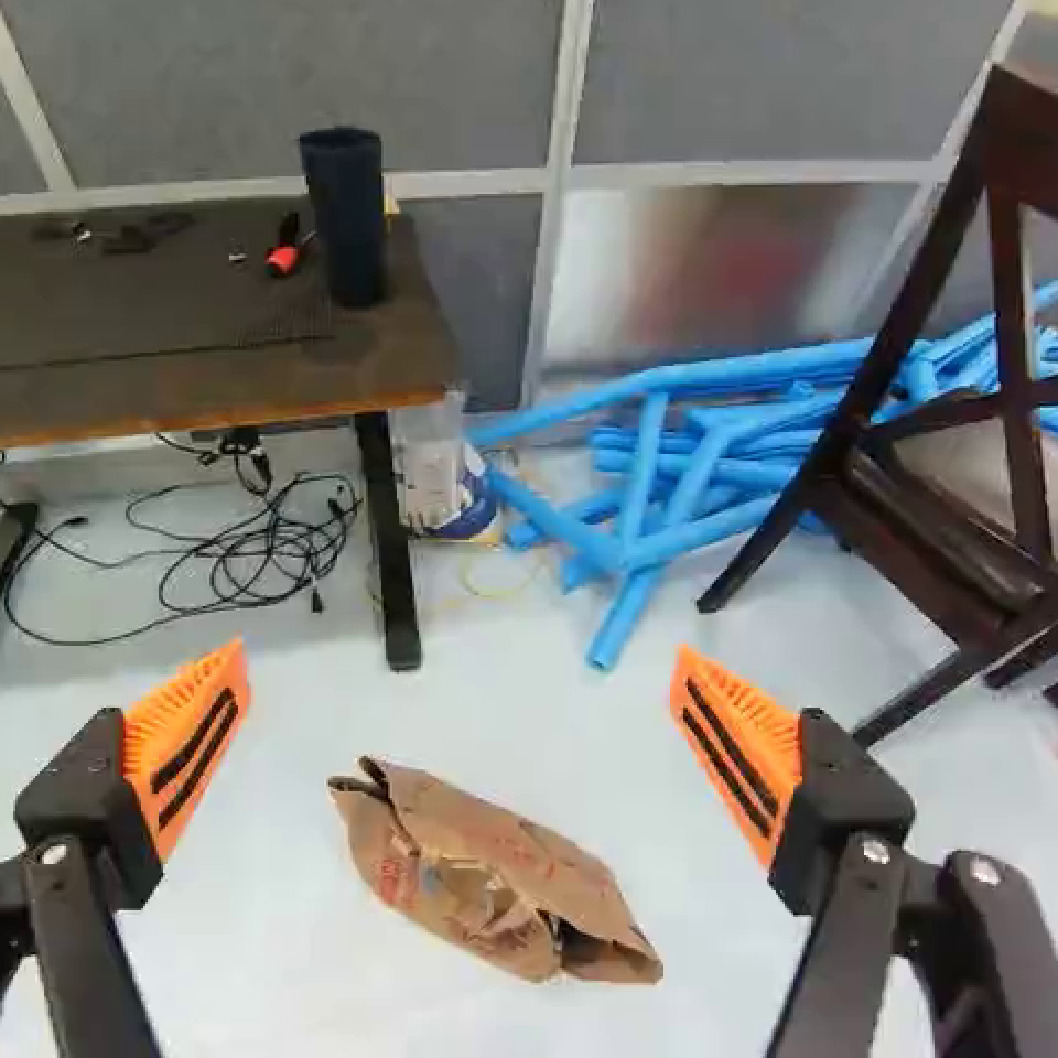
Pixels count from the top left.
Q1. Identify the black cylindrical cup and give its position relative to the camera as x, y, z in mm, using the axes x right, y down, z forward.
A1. (-121, -394, 520)

